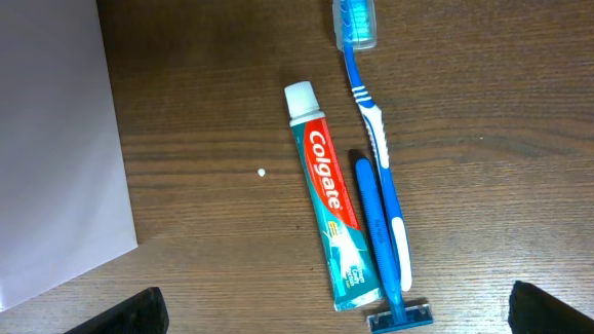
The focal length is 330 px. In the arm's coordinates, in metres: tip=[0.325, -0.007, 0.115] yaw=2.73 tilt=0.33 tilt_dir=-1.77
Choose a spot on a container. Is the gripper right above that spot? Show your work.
Container: at (51, 154)
Where the gripper would land: (339, 223)
Gap right in the picture ~ -0.145 m
Gap up in the picture ~ 0.042 m
Picture right, in the arm's axes = (cos(yaw), sin(yaw)) = (cos(2.73), sin(2.73)) = (-0.916, 0.400)
Picture up, in the arm's axes = (-sin(yaw), cos(yaw)) = (-0.400, -0.916)
Move = gap right * picture right + gap up * picture up = -0.145 * (-0.916, 0.400) + 0.042 * (-0.400, -0.916) = (0.116, -0.096) m
Goal = tip + move = (0.325, -0.007) + (0.116, -0.096) = (0.441, -0.103) m
Length of the move = sqrt(0.116**2 + (-0.096)**2) = 0.151 m
Lined up (within 0.02 m)? 0.151 >= 0.02, so no
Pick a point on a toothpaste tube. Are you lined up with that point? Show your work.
Toothpaste tube: at (330, 206)
Where the gripper would land: (339, 223)
Gap right in the picture ~ -0.004 m
Gap up in the picture ~ 0.010 m
Picture right, in the arm's axes = (cos(yaw), sin(yaw)) = (cos(2.73), sin(2.73)) = (-0.916, 0.400)
Picture up, in the arm's axes = (-sin(yaw), cos(yaw)) = (-0.400, -0.916)
Move = gap right * picture right + gap up * picture up = -0.004 * (-0.916, 0.400) + 0.010 * (-0.400, -0.916) = (0.000, -0.011) m
Goal = tip + move = (0.325, -0.007) + (0.000, -0.011) = (0.325, -0.018) m
Length of the move = sqrt(0.000**2 + (-0.011)**2) = 0.011 m
Lined up (within 0.02 m)? 0.011 < 0.02, so yes
